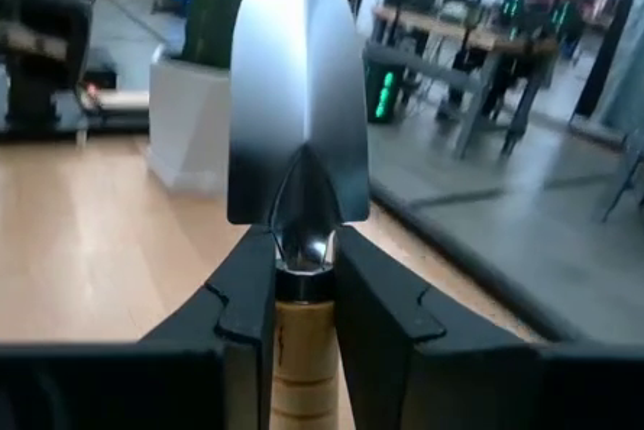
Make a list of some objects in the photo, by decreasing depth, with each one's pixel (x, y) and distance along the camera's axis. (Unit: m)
1. black computer tower: [384, 81], 3.521 m
2. wooden workbench: [488, 39], 2.951 m
3. white plant pot: [190, 104], 0.475 m

